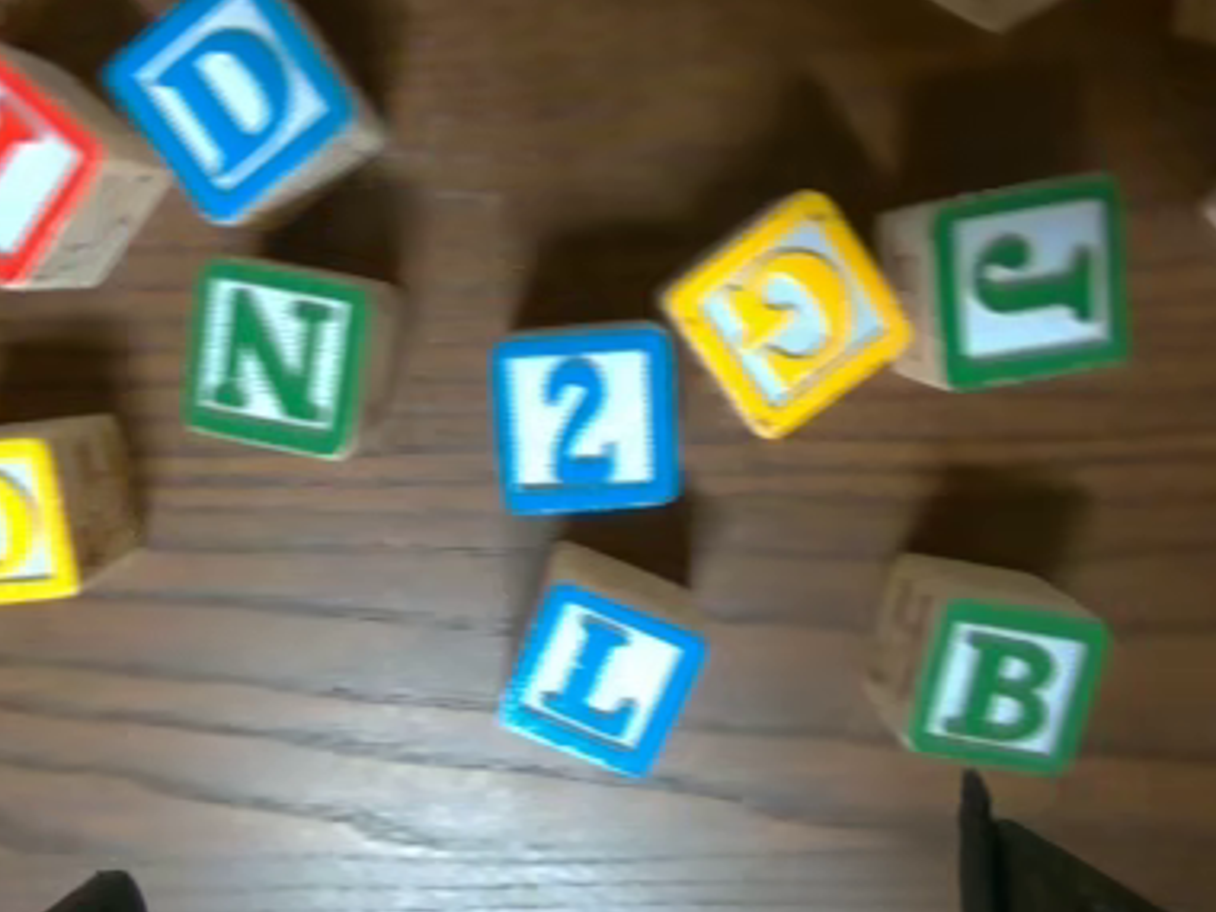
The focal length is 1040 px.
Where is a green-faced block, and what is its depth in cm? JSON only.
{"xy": [292, 324], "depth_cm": 17.5}
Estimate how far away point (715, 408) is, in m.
0.205
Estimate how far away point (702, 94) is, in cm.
19.0
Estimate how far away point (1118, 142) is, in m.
0.188
